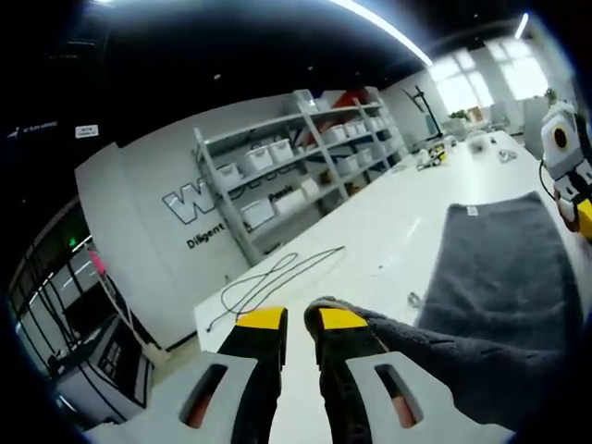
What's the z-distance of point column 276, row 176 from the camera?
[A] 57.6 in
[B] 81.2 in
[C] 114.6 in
C

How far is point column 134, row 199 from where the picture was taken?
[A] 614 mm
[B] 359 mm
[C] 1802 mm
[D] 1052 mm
C

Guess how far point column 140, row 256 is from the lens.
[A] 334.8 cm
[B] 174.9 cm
B

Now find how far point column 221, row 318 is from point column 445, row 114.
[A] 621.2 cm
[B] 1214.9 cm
A

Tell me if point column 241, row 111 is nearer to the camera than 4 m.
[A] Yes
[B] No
A

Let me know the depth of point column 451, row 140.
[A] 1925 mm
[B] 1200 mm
B

